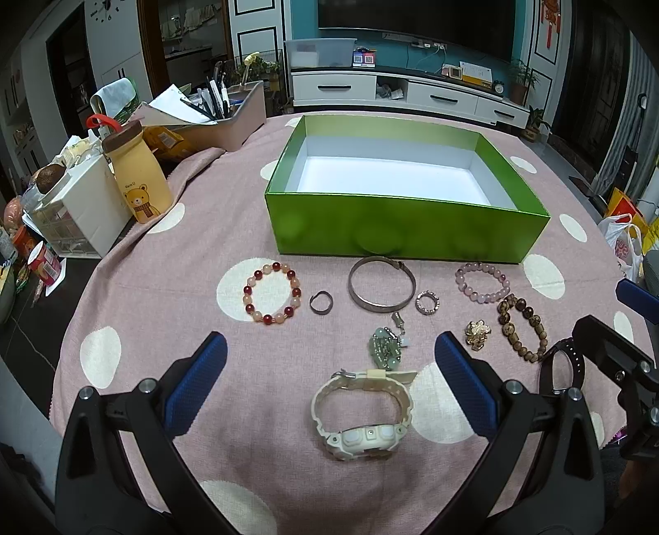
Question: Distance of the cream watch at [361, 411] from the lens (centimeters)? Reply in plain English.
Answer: Along the camera's viewing axis, the cream watch at [361, 411] is 15.6 cm out.

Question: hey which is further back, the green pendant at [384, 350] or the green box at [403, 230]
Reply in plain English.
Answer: From the camera's viewpoint, the farther of the green pendant at [384, 350] and the green box at [403, 230] is the green box.

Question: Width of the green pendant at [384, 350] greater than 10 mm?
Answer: Yes

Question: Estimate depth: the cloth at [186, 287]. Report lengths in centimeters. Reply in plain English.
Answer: The depth of the cloth at [186, 287] is 22.4 cm.

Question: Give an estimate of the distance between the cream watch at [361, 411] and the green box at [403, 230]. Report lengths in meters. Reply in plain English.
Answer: The distance from the cream watch at [361, 411] to the green box at [403, 230] is 0.151 m.

